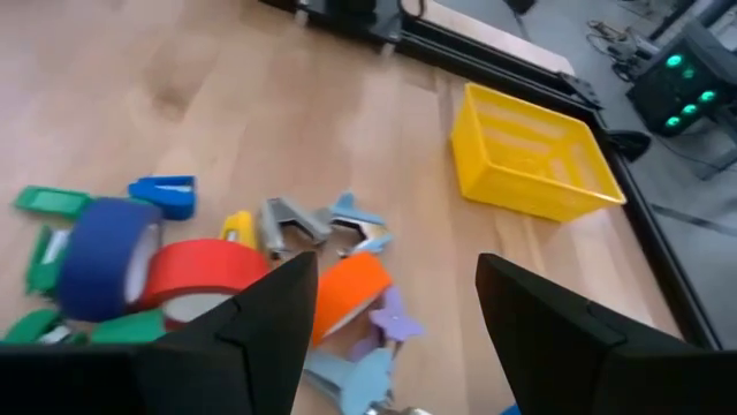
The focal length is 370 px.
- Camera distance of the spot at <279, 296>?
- 7.7 centimetres.
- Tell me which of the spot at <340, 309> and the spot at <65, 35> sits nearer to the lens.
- The spot at <340, 309>.
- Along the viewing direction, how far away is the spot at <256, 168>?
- 29.1 centimetres.
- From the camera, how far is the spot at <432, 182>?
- 35.1 centimetres.
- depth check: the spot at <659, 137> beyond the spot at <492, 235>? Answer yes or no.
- Yes.
